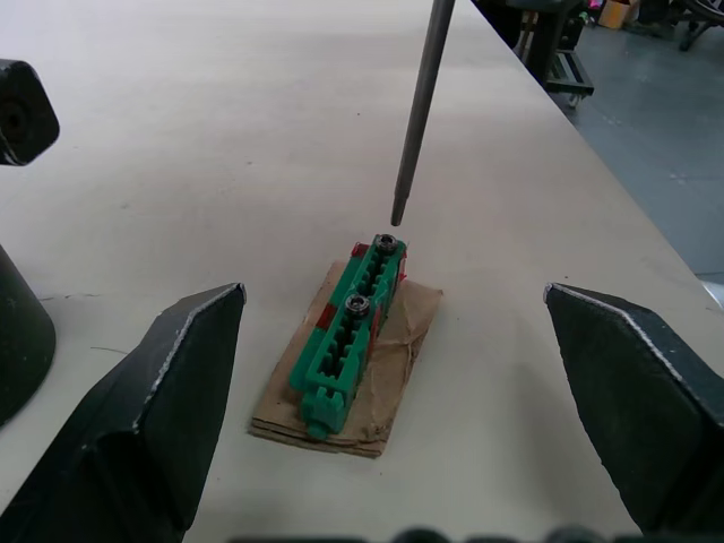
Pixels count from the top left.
For the small green block at (345, 336) versus the surface at (143, 353), the deeper object is the small green block at (345, 336).
Measured in 3D, the distance from the small green block at (345, 336) to the surface at (55, 251) is 9.6 cm.
Measured from the camera, the farther of the surface at (302, 209) and the surface at (462, 507) is the surface at (302, 209).
Given the surface at (55, 251) and the surface at (579, 351), the farther one from the lens is the surface at (55, 251).
